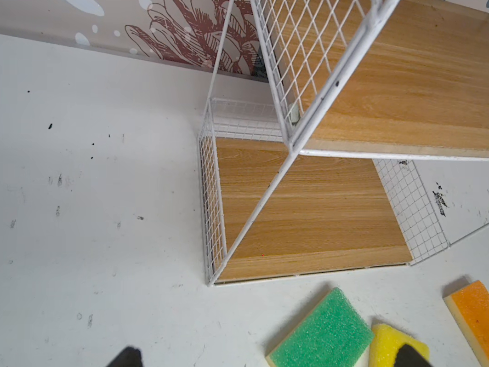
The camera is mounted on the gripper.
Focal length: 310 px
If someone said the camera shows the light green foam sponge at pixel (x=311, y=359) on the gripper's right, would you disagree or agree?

agree

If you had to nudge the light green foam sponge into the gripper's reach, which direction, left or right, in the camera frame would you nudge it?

left

